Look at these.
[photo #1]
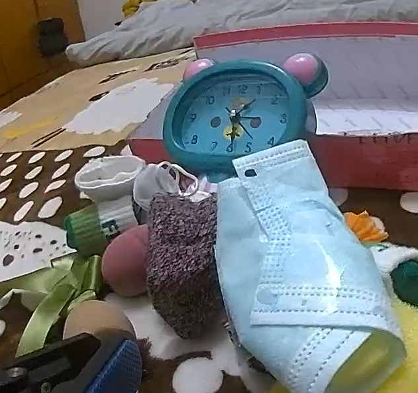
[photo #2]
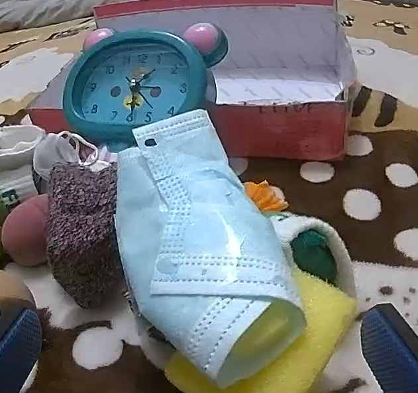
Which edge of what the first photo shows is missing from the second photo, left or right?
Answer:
left
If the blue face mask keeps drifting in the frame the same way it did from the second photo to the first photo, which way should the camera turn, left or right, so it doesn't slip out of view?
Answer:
right
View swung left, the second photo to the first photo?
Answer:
yes
